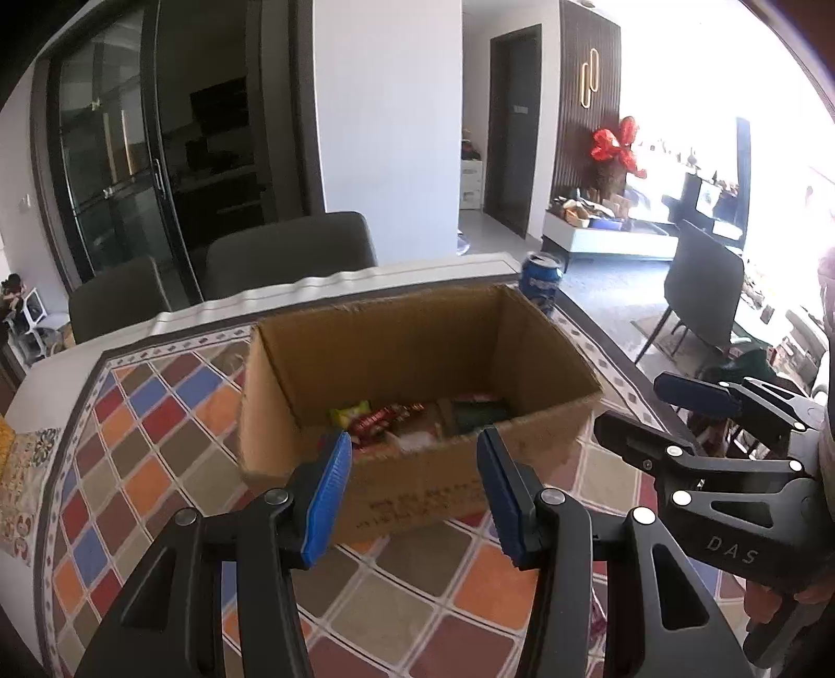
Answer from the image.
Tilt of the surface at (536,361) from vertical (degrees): 1°
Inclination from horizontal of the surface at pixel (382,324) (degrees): 87°
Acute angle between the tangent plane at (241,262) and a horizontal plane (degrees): 64°
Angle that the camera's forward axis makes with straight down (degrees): 51°
